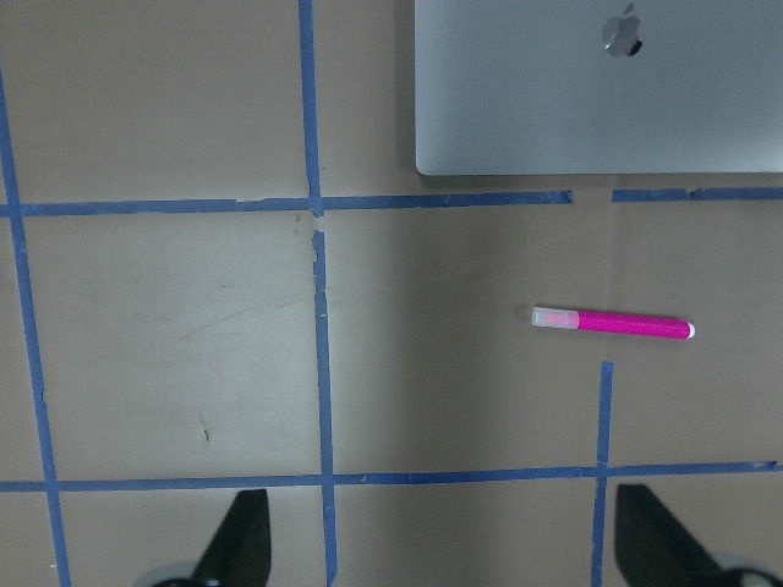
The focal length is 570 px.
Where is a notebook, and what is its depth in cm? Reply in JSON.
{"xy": [600, 87], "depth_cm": 42.9}
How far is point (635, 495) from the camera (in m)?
0.136
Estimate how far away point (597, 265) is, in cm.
46.3
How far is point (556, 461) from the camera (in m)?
0.496
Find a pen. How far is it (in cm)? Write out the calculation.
Location: (612, 323)
Endpoints: (532, 315), (695, 330)
Span in the image = √((695 - 532)² + (330 - 315)²) = 164 px
Real span ≈ 13.5 cm
Distance = focal length × real span / span in the image = 570 × 13.5 / 164 = 46.9 cm
